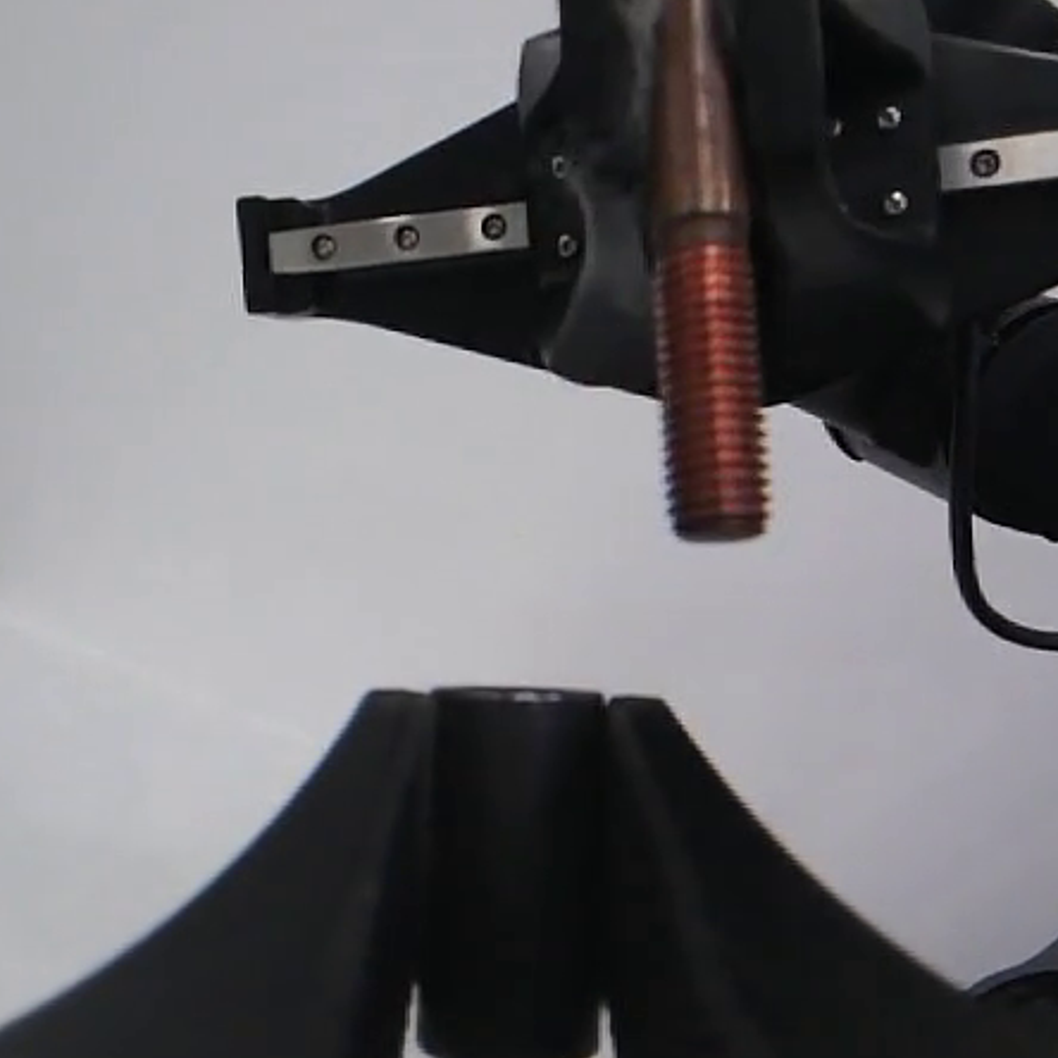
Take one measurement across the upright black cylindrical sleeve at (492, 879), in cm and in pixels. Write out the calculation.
True size ≈ 1.6 cm
Edges: (428, 877), (602, 884)
Size in pixels = √((602 - 428)² + (884 - 877)²) = 174 px
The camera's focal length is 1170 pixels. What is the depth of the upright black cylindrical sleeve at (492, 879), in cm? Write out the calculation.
Depth = focal length × true size / size in pixels = 1170 × 1.6 / 174 = 10.8 cm
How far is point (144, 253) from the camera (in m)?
0.749
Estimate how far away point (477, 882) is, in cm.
10.3
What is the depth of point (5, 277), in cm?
78.0
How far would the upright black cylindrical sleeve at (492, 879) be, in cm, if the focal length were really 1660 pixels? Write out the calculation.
Depth = focal length × true size / size in pixels = 1660 × 1.6 / 174 = 15.3 cm
